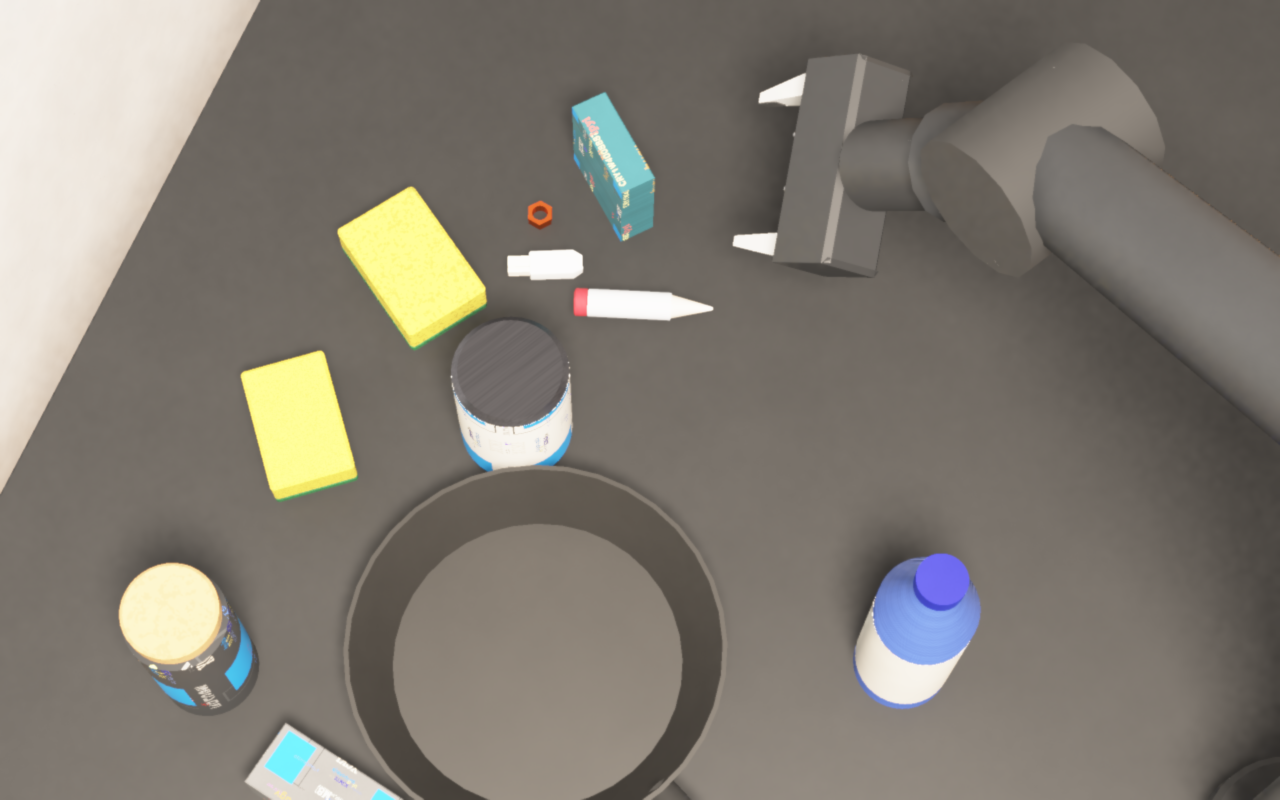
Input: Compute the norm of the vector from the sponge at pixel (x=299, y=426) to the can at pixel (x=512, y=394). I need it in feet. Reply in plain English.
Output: In the real scene, the sponge at pixel (x=299, y=426) and the can at pixel (x=512, y=394) are separated by 0.5 ft, point to point.
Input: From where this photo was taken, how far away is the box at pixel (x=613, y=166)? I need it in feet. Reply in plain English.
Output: From the lens, the box at pixel (x=613, y=166) is about 4.8 ft away.
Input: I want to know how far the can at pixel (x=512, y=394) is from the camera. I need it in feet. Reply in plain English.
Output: The distance between the lens and the can at pixel (x=512, y=394) is 4.5 ft.
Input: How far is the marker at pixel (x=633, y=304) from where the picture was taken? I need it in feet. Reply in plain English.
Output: The range from the camera to the marker at pixel (x=633, y=304) is 4.9 ft.
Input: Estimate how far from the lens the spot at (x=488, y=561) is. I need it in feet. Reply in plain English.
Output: The picture puts the spot at (x=488, y=561) at a depth of 4.7 ft.
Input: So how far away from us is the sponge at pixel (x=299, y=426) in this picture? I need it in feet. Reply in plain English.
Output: Relative to the camera, the sponge at pixel (x=299, y=426) sits at a depth of 4.8 ft.
